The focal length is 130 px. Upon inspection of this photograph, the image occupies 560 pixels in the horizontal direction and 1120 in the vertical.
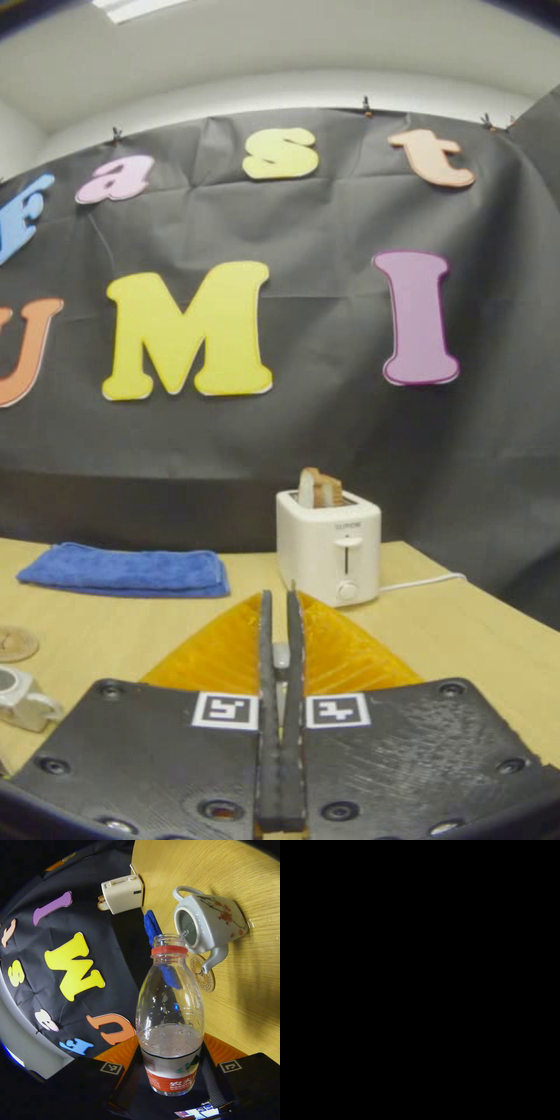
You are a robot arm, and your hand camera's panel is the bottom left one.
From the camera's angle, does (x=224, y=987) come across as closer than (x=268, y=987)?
No

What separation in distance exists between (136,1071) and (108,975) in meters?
0.584

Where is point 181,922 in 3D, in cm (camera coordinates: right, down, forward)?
(5.2, -9.1, 14.5)

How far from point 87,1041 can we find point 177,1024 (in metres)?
0.977

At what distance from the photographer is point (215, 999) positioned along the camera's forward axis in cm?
28.4

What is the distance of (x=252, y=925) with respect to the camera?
0.091m

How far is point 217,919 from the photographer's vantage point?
0.305 feet

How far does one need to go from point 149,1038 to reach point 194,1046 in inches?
1.42

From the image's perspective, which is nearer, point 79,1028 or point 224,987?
point 224,987

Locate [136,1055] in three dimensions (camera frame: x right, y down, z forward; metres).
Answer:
(-0.008, 0.072, 0.088)

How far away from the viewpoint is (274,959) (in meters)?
0.076

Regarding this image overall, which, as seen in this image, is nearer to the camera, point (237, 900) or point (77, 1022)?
point (237, 900)

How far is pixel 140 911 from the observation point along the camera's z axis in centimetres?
56.0

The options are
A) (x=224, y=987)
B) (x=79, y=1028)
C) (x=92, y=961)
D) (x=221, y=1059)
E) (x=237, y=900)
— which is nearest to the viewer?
(x=221, y=1059)

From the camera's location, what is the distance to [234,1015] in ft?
0.688

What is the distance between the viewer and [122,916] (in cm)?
55.5

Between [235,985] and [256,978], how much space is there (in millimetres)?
62

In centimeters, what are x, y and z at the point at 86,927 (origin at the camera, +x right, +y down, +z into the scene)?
(-30.2, -29.9, 55.4)

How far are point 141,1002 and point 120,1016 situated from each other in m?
0.651

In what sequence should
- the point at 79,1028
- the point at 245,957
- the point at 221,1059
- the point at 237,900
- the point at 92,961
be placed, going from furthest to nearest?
the point at 79,1028
the point at 92,961
the point at 245,957
the point at 237,900
the point at 221,1059

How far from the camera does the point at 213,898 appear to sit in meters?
0.091

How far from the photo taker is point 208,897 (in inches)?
3.60

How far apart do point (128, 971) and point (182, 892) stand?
0.473 metres
